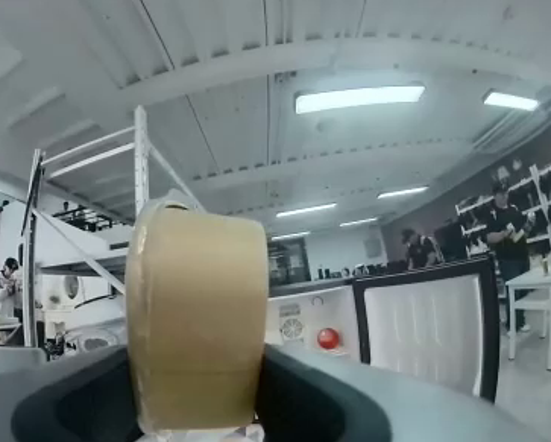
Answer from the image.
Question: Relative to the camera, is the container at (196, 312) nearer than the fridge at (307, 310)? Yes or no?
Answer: Yes

